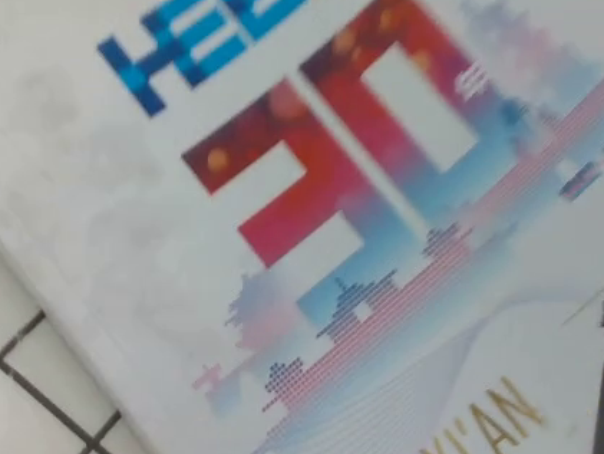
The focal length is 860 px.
range to the surface at (155, 257) (cm) = 32.0
the surface at (347, 384) → the surface at (185, 17) length (cm) = 16.2
the surface at (347, 384) range from camera (cm) = 32.9
the surface at (185, 17) camera range (cm) = 35.8
range the surface at (155, 257) to the surface at (540, 250) (cm) = 15.9
depth at the surface at (277, 164) (cm) = 35.0
